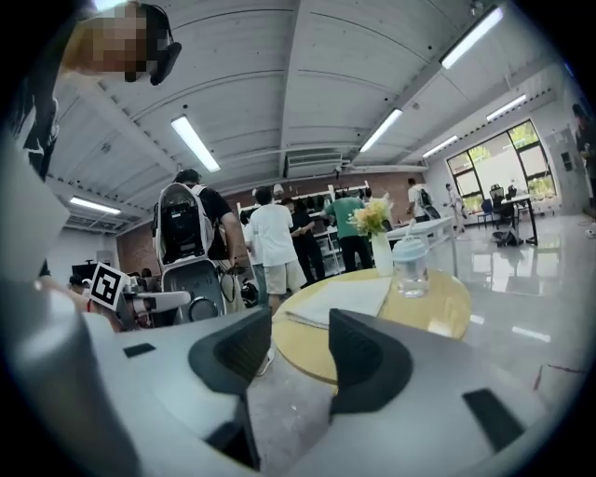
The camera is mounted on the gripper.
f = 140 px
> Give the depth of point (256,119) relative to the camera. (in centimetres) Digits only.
178.2
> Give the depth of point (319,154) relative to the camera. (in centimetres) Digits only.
291.0
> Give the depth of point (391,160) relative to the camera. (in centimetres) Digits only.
407.9
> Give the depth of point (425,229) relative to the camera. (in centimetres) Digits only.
103.0
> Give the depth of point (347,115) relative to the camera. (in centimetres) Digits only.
202.4
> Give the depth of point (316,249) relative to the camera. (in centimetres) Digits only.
247.5
